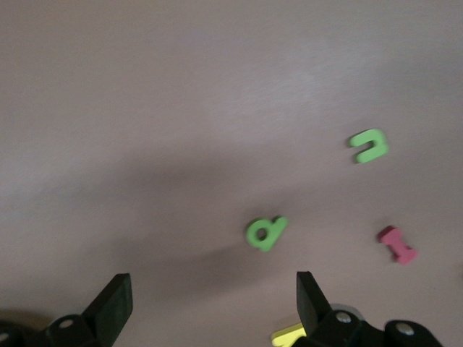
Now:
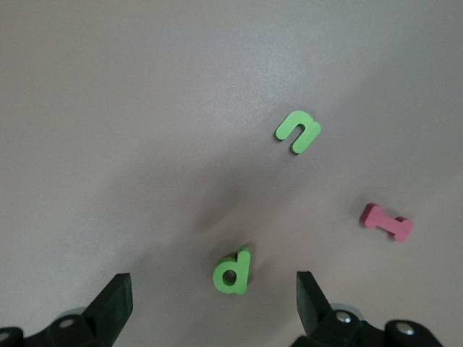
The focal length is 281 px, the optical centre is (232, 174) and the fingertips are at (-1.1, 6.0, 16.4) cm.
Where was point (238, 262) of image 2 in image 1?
[274, 224]
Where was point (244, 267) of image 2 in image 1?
[277, 231]
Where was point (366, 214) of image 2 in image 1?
[384, 232]
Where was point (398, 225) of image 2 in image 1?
[405, 250]
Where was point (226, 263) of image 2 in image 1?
[263, 221]
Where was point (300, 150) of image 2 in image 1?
[361, 161]
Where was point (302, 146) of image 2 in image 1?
[364, 159]
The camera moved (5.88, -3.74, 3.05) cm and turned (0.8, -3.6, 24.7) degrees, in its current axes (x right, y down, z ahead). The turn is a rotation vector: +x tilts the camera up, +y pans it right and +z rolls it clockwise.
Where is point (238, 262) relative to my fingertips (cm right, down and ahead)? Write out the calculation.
In image 1: (274, 224)
Lens distortion: small
With the camera's turn undone = (274, 224) rotated by (-0.8, 3.6, -24.7) degrees = (310, 202)
Shift in x = 310 - 238 = 72 px
Pixels from centre = 310 - 232 = 78 px
Depth = (focal length × move right - pixels from centre × move ahead) / shift = (281 × 5.88 - 78 × 3.05) / 72 = (1652.28 - 237.9) / 72 = 1414.38 / 72 = 19.6 cm
Right of the camera = (x - centre x) × depth / focal length = (238 - 232) × 19.6 / 281 = 0.4 cm
Down from the camera = (y - centre y) × depth / focal length = (262 - 174) × 19.6 / 281 = 6.1 cm
From the fingertips = (right, down, depth) - fingertips = (0.4, 6.1, 19.6) - (-1.1, 6.0, 16.4) = (1.5, 0.1, 3.2) cm
Is that point where the fingertips would close? no
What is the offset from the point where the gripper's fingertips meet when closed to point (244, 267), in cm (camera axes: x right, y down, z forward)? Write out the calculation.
In image 1: (277, 231)
Lens distortion: small
With the camera's turn undone = (277, 231) rotated by (-0.8, 3.6, -24.7) degrees = (316, 208)
Shift in x = 316 - 244 = 72 px
Pixels from centre = 316 - 232 = 84 px
Depth = (focal length × move right - pixels from centre × move ahead) / shift = (281 × 5.88 - 84 × 3.05) / 72 = (1652.28 - 256.2) / 72 = 1396.08 / 72 = 19.4 cm
Right of the camera = (x - centre x) × depth / focal length = (244 - 232) × 19.4 / 281 = 0.8 cm
Down from the camera = (y - centre y) × depth / focal length = (267 - 174) × 19.4 / 281 = 6.4 cm
From the fingertips = (right, down, depth) - fingertips = (0.8, 6.4, 19.4) - (-1.1, 6.0, 16.4) = (1.9, 0.4, 3.0) cm
Is that point where the fingertips would close? no
